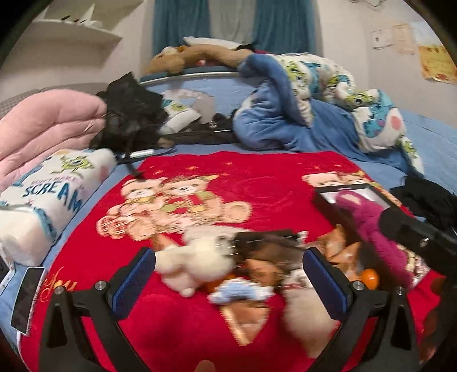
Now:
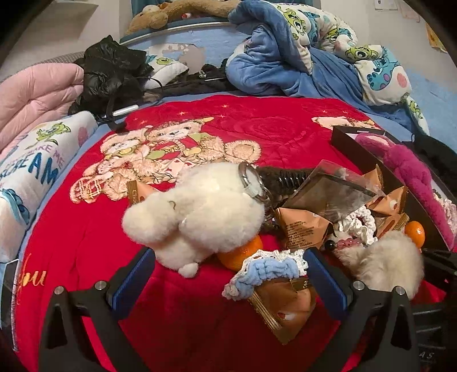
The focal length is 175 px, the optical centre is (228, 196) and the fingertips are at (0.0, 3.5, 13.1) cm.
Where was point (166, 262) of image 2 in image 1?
[172, 286]
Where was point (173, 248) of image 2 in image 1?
[178, 278]
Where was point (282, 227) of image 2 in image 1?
[249, 271]
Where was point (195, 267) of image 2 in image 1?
[192, 291]
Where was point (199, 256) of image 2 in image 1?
[195, 284]
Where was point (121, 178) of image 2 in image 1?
[141, 223]
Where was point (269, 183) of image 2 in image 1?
[241, 244]
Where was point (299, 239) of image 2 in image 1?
[257, 279]
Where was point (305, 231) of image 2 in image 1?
[261, 275]
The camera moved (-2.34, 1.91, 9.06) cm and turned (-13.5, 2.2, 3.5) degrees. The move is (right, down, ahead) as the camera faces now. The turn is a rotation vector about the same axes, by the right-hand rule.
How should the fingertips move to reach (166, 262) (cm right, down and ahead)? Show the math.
Same point in image 1: (172, 286)
Lens distortion: too large to triangulate
Estimated depth ≈ 12.4 cm
Right of the camera ≈ -4.9 cm
Down from the camera ≈ 5.2 cm
Offset = (right, down, depth) - fingertips = (-4.9, 5.2, 12.4) - (0.0, 3.5, 13.1) = (-4.9, 1.7, -0.7) cm
Between the fingers? maybe
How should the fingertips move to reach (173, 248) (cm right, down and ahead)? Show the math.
Same point in image 1: (178, 278)
Lens distortion: too large to triangulate
Estimated depth ≈ 11.5 cm
Right of the camera ≈ -3.9 cm
Down from the camera ≈ 3.7 cm
Offset = (right, down, depth) - fingertips = (-3.9, 3.7, 11.5) - (0.0, 3.5, 13.1) = (-3.9, 0.2, -1.6) cm
Between the fingers? maybe
